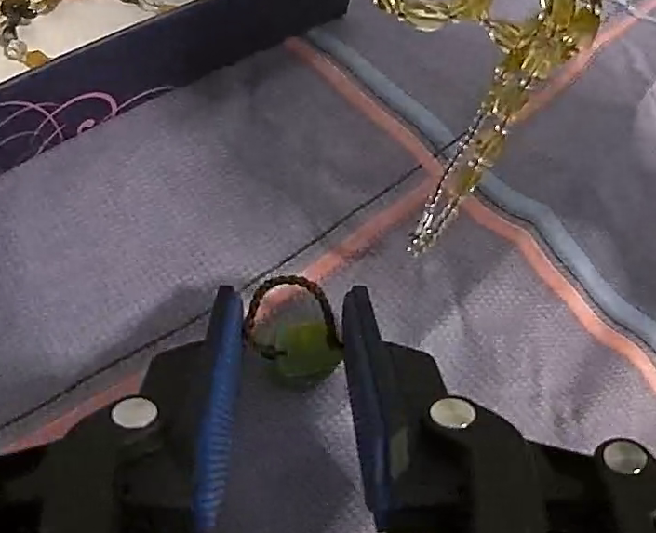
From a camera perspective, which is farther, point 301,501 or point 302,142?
point 302,142

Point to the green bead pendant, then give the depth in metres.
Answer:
[305,363], 0.123 metres

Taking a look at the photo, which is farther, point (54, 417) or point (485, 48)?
point (485, 48)

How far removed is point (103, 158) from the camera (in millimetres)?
146

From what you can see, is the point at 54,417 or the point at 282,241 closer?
the point at 54,417

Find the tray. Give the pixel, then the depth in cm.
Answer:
(63,110), 13.5 cm

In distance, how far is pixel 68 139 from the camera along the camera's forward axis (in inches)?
5.75

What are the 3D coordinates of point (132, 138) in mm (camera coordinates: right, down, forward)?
(-55, -35, 151)

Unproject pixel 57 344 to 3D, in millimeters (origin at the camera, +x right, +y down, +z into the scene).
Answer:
(-61, 20, 120)

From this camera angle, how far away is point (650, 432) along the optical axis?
135 mm

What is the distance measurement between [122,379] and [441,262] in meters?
0.09

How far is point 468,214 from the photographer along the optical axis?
16.0 cm

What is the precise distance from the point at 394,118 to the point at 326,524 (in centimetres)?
11.9

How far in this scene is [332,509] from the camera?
0.12 m

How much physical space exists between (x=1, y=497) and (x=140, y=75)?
118mm

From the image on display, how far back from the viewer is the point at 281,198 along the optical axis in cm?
15.1

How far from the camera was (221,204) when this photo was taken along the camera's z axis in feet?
0.48

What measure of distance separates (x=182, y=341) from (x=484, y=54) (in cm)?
15.0

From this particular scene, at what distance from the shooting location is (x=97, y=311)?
0.415 ft

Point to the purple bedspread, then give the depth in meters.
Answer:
(612,212), 0.171 meters
